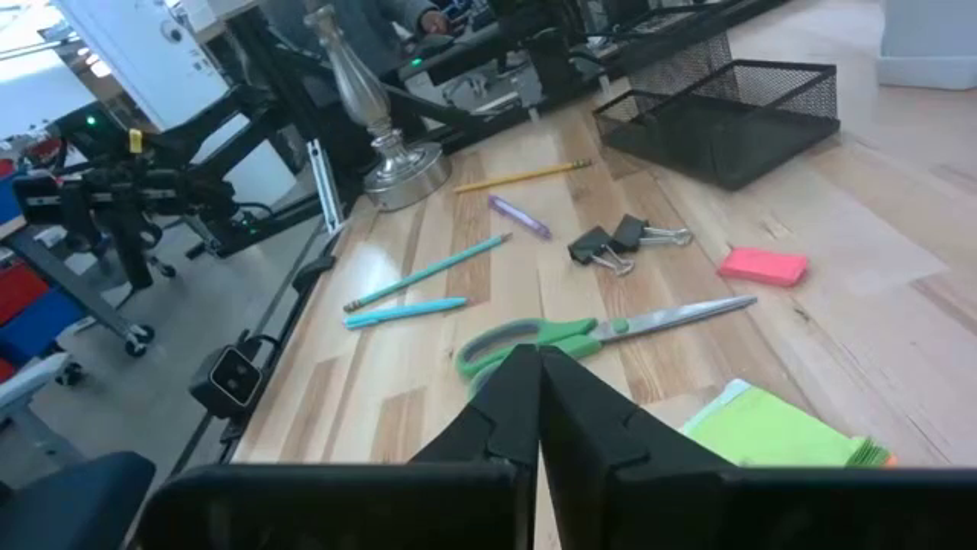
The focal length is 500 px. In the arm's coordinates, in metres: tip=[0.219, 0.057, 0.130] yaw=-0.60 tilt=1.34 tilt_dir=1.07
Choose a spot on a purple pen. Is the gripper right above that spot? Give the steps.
Purple pen: at (496, 203)
Spot straight below the gripper: below the image
Gap right in the image: about -0.067 m
Gap up in the image: about 0.413 m
Image right, in the arm's axes = (cos(yaw), sin(yaw)) = (cos(-0.60), sin(-0.60)) = (0.825, -0.565)
Image up, in the arm's axes = (-sin(yaw), cos(yaw)) = (0.565, 0.825)
Move = gap right * image right + gap up * image up = -0.067 * (0.825, -0.565) + 0.413 * (0.565, 0.825) = (0.178, 0.379) m
New position = tip + move = (0.219, 0.057) + (0.178, 0.379) = (0.397, 0.436) m
Distance to move = sqrt(0.178^2 + 0.379^2) = 0.419 m
Lined up (within 0.02 m)? 0.419 >= 0.02, so no
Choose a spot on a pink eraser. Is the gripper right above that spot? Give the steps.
Pink eraser: at (771, 268)
Spot straight below the gripper: below the image
Gap right in the image: about 0.115 m
Gap up in the image: about 0.172 m
Image right, in the arm's axes = (cos(yaw), sin(yaw)) = (cos(-0.60), sin(-0.60)) = (0.825, -0.565)
Image up, in the arm's axes = (-sin(yaw), cos(yaw)) = (0.565, 0.825)
Move = gap right * image right + gap up * image up = 0.115 * (0.825, -0.565) + 0.172 * (0.565, 0.825) = (0.192, 0.077) m
New position = tip + move = (0.219, 0.057) + (0.192, 0.077) = (0.411, 0.134) m
Distance to move = sqrt(0.192^2 + 0.077^2) = 0.207 m
Lined up (within 0.02 m)? 0.207 >= 0.02, so no
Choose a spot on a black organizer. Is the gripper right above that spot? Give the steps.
Black organizer: at (718, 116)
Spot straight below the gripper: below the image
Gap right in the image: about 0.158 m
Gap up in the image: about 0.368 m
Image right, in the arm's axes = (cos(yaw), sin(yaw)) = (cos(-0.60), sin(-0.60)) = (0.825, -0.565)
Image up, in the arm's axes = (-sin(yaw), cos(yaw)) = (0.565, 0.825)
Move = gap right * image right + gap up * image up = 0.158 * (0.825, -0.565) + 0.368 * (0.565, 0.825) = (0.338, 0.214) m
New position = tip + move = (0.219, 0.057) + (0.338, 0.214) = (0.557, 0.271) m
Distance to move = sqrt(0.338^2 + 0.214^2) = 0.400 m
Lined up (within 0.02 m)? 0.400 >= 0.02, so no
